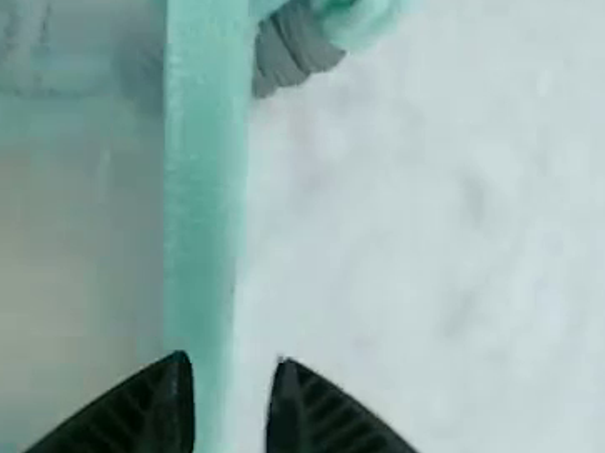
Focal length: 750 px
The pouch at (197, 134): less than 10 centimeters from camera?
no
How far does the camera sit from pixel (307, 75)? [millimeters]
Looks like 146 millimeters.
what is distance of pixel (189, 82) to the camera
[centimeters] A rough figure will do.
Pixel (189, 82) sits about 13 centimeters away.
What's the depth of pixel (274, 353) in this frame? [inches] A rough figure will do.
6 inches.
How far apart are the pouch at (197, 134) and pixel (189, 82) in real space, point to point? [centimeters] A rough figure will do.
About 1 centimeter, straight-line.
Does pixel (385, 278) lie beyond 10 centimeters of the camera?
yes
